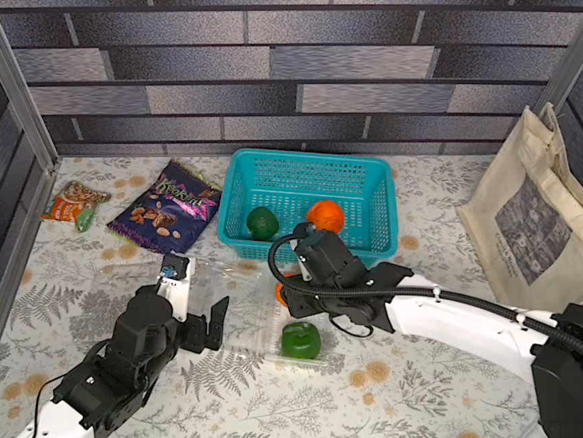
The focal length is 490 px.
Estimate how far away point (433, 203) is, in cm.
114.8
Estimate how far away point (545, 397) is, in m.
0.464
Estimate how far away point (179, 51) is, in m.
1.054
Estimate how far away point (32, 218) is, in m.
1.178
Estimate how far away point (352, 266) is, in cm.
68.3
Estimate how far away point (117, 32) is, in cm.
101.6
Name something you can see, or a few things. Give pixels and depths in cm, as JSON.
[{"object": "purple candy bag", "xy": [170, 214], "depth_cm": 105.5}, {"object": "small orange green snack bag", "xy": [77, 203], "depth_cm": 109.1}]
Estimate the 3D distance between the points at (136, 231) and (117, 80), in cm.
34.1
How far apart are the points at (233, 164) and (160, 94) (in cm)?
24.4
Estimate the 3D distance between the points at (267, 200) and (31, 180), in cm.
58.0
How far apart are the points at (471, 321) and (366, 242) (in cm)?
54.9
